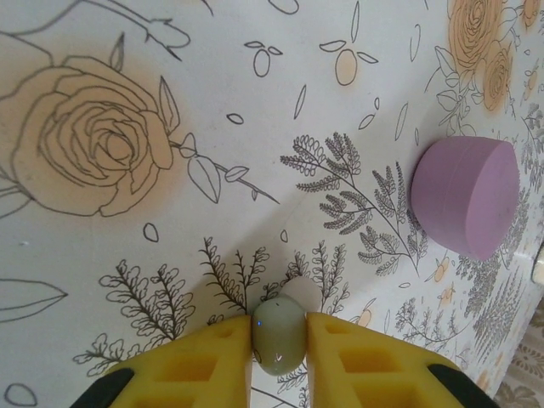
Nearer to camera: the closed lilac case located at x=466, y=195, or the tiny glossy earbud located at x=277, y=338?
I'd say the tiny glossy earbud.
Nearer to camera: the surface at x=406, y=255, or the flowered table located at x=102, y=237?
I'd say the flowered table located at x=102, y=237.
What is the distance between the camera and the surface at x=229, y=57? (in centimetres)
Estimated at 6.8 cm.
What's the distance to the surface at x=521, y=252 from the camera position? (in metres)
Approximately 0.295 m.
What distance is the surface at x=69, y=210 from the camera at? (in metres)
The depth is 0.057 m.
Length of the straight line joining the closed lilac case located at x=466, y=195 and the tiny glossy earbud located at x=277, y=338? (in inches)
~3.1 in
